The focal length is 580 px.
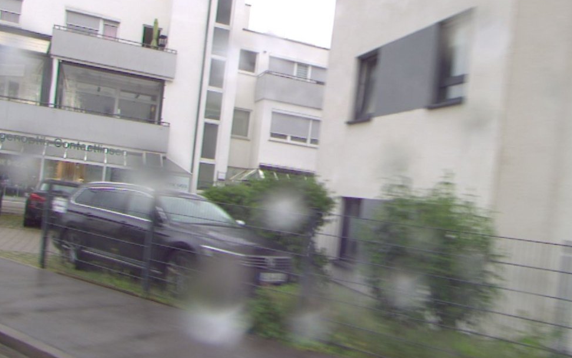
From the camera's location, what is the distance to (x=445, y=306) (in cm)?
584

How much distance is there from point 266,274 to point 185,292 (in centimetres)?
111

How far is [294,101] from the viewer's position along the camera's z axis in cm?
3084

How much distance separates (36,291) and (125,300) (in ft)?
3.60

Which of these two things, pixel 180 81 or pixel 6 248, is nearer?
pixel 6 248

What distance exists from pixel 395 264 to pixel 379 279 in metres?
0.24

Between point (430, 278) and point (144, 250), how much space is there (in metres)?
3.86

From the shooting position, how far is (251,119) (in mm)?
32117

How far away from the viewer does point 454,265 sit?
5.73m

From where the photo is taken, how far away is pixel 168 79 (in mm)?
28980

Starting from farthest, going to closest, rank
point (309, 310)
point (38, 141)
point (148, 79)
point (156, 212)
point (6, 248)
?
point (148, 79) > point (38, 141) > point (6, 248) > point (156, 212) > point (309, 310)

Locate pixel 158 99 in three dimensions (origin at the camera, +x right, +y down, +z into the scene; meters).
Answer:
(-6.53, -3.89, 30.97)

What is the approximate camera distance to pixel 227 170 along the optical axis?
1183 inches

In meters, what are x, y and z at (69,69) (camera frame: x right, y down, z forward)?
(-10.34, -5.00, 29.37)

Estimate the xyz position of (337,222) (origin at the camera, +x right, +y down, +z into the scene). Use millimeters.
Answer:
(1108, 884, 12223)

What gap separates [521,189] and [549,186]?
1.67 feet

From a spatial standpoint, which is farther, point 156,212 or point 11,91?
point 11,91

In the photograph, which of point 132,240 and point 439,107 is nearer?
point 132,240

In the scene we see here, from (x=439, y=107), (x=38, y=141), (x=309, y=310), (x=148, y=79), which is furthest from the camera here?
(x=148, y=79)

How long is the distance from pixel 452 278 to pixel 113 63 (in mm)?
24941

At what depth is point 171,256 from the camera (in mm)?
8067

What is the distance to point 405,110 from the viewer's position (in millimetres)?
10074

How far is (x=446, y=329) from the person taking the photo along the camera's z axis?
5843 mm
